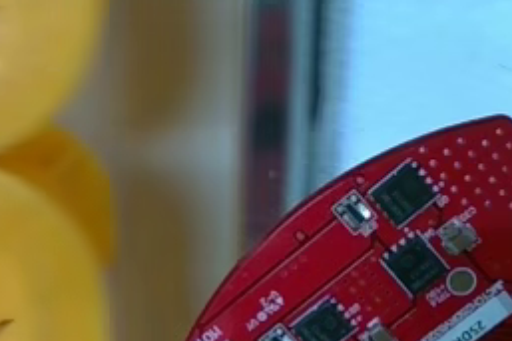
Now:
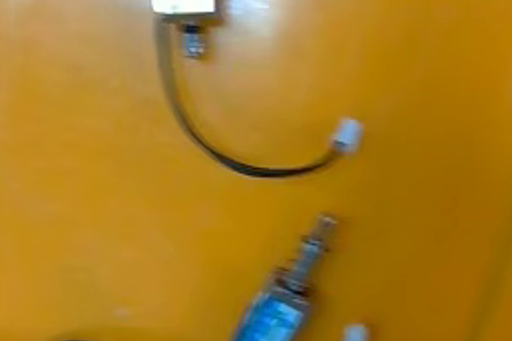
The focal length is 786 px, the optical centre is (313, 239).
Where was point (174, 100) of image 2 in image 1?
out of view
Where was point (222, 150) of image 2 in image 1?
out of view
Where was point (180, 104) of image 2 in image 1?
out of view
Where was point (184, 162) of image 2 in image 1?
out of view
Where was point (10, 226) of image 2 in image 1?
out of view
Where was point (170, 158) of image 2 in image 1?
out of view
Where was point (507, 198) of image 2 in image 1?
out of view
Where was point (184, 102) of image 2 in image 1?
out of view
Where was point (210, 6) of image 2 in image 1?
out of view
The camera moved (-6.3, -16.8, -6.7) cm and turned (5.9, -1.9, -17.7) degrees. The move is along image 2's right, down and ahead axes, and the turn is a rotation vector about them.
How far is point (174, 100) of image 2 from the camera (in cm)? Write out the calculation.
In image 1: out of view, so can't triangulate
Estimated depth ≈ 21.9 cm
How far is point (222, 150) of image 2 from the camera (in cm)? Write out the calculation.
In image 1: out of view, so can't triangulate
Estimated depth ≈ 22.3 cm
